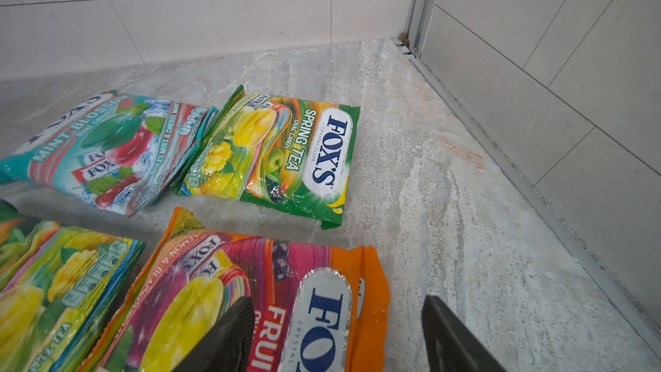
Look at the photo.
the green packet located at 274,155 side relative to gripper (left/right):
left
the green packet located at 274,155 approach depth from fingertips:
13.9 centimetres
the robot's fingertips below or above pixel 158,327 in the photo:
above
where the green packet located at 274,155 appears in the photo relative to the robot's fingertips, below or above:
above
